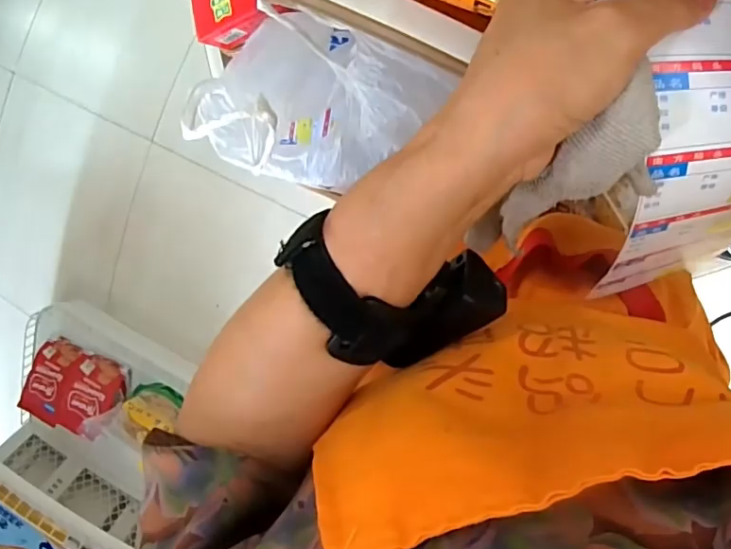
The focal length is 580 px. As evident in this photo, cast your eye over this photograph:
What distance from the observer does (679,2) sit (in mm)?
181

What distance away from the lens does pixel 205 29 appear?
630mm

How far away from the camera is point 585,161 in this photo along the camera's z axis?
20.9 centimetres

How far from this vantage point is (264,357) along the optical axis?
248 millimetres

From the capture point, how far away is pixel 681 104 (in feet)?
0.657

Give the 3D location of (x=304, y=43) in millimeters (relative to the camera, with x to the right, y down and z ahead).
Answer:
(-71, -207, 508)

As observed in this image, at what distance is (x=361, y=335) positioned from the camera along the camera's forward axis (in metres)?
0.244

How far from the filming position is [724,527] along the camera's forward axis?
15.7cm

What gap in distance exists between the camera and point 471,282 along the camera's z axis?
0.892 ft

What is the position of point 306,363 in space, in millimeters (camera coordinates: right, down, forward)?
(-26, 36, 247)

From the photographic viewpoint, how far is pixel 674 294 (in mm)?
381
